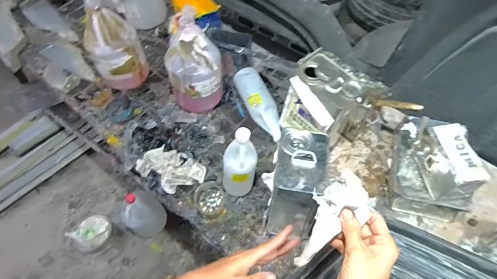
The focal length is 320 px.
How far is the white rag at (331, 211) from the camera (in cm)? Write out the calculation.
Opposite edges: (293, 262), (368, 196)
True size ≈ 13.0 cm
Apparent size = √((368 - 293)² + (262 - 196)²) = 100 px
Distance from the camera = focal length · true size / apparent size = 320 · 13.0 / 100 = 41.6 cm
